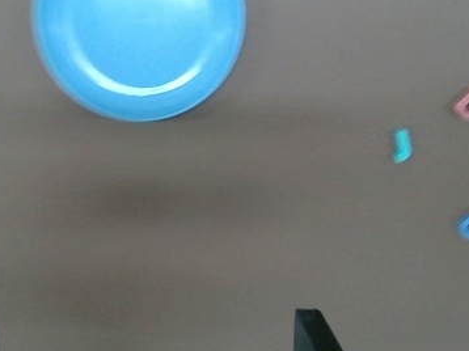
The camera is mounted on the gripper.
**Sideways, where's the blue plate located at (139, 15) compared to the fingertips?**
Lining my fingers up with the blue plate located at (139, 15) takes a sideways move of 28 millimeters left.

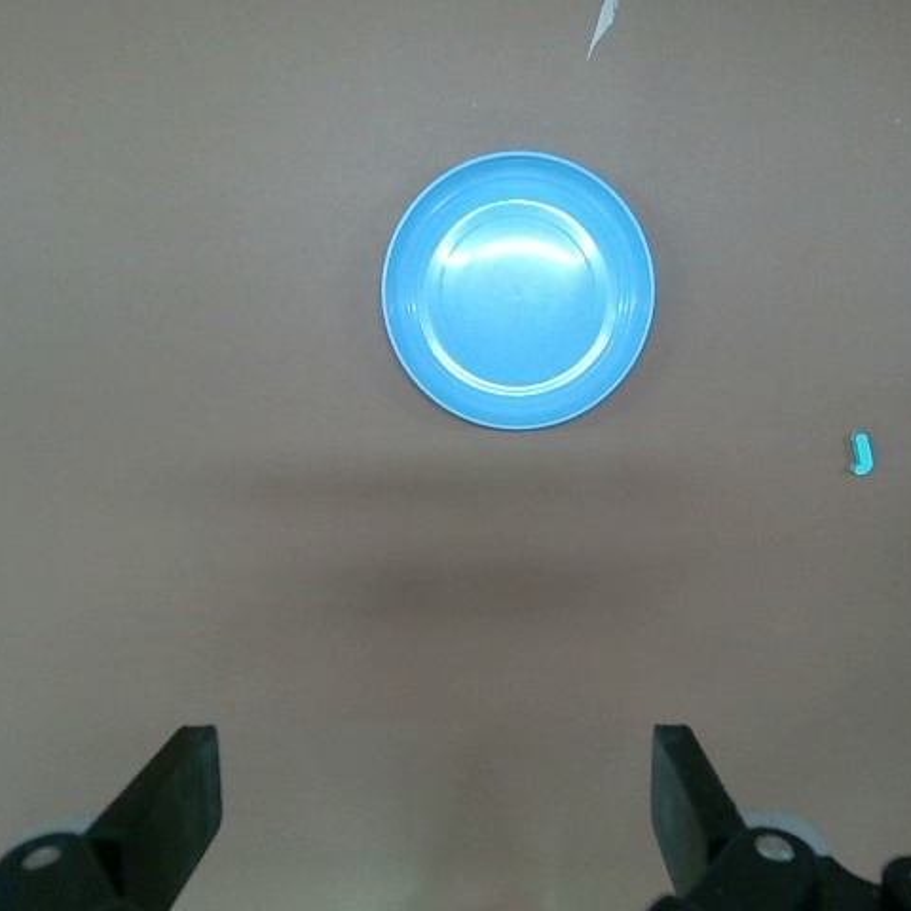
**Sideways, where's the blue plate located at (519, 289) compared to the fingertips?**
Lining my fingers up with the blue plate located at (519, 289) takes a sideways move of 36 millimeters right.

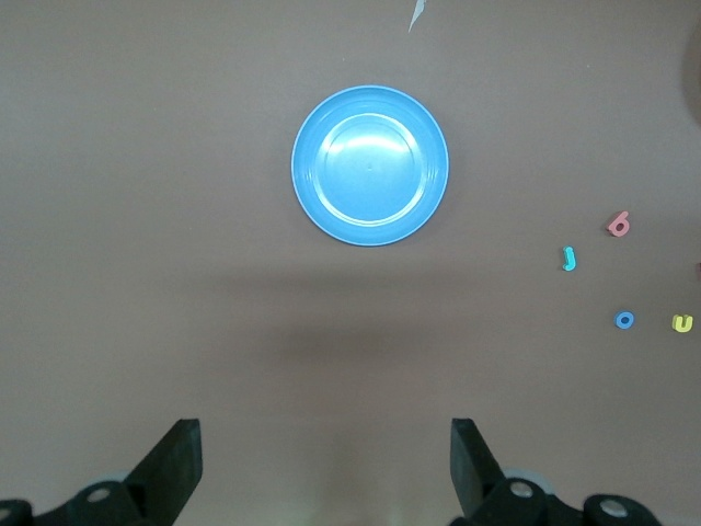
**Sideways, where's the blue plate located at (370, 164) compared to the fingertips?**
Lining my fingers up with the blue plate located at (370, 164) takes a sideways move of 31 millimeters right.

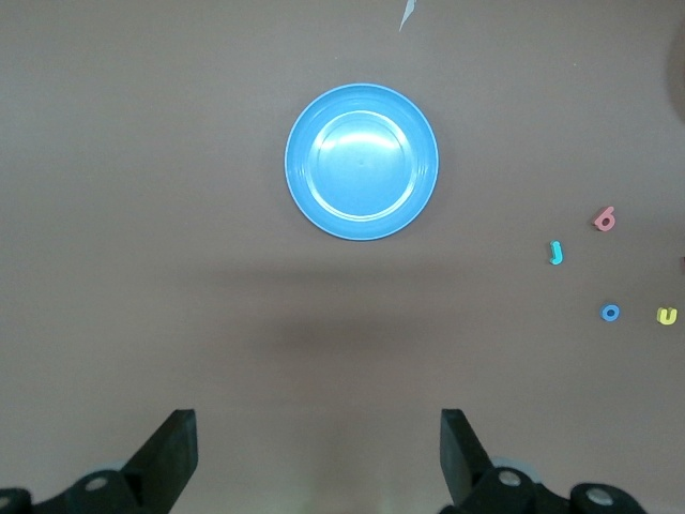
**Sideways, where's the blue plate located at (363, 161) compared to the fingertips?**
Lining my fingers up with the blue plate located at (363, 161) takes a sideways move of 33 millimeters right.

